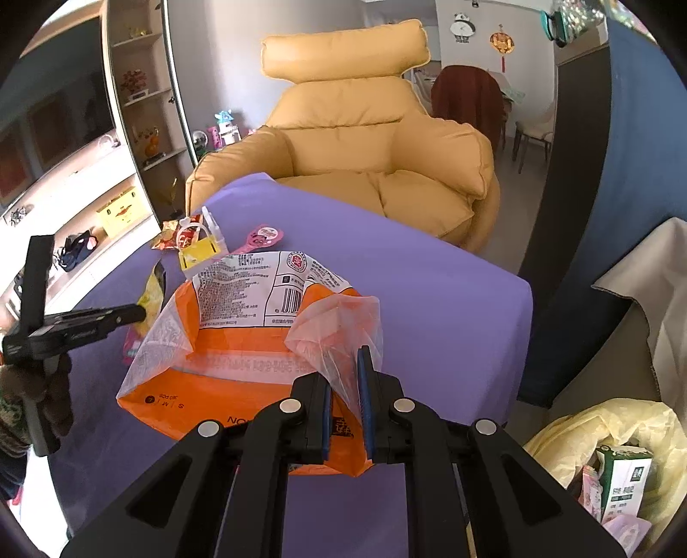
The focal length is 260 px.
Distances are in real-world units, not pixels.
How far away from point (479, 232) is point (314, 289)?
46.2 centimetres

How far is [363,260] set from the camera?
0.310 m

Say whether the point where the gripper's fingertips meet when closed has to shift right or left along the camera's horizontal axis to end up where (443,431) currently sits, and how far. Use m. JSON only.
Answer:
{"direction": "right", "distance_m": 0.027}

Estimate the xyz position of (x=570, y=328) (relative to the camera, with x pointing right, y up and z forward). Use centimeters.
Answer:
(47.7, -8.2, 40.3)

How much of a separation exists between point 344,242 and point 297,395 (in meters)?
0.269

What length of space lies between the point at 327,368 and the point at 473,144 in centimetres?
51.9

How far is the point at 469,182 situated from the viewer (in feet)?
1.434

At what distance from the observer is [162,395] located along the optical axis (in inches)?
4.36

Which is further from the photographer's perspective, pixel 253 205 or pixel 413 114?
pixel 413 114

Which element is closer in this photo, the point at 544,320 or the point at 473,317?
the point at 473,317

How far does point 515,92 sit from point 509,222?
1.323 m

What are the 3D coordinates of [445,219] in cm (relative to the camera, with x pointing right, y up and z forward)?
(18.0, 12.6, 44.1)

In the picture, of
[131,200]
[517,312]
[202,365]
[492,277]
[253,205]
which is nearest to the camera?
[202,365]

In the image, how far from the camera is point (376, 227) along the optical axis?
355mm

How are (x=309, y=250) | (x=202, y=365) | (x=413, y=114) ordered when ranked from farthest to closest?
(x=413, y=114) > (x=309, y=250) > (x=202, y=365)

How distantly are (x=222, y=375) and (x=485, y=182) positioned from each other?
50.9cm

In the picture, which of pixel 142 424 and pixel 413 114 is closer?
pixel 142 424

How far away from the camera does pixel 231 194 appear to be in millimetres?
480

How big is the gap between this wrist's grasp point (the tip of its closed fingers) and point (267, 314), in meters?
0.054

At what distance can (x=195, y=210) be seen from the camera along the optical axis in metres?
0.507

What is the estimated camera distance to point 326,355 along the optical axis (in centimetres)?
10.4

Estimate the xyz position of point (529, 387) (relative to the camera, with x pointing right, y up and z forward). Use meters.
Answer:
(0.512, -0.272, 0.569)

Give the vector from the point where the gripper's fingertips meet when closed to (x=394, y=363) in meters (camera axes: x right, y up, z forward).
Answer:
(0.041, -0.025, 0.086)

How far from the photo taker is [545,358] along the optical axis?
48.8 cm

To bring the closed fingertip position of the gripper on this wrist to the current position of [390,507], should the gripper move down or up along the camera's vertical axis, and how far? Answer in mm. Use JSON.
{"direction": "down", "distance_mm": 111}

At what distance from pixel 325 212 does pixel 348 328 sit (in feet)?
1.003

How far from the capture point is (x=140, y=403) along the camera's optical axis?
0.335 ft
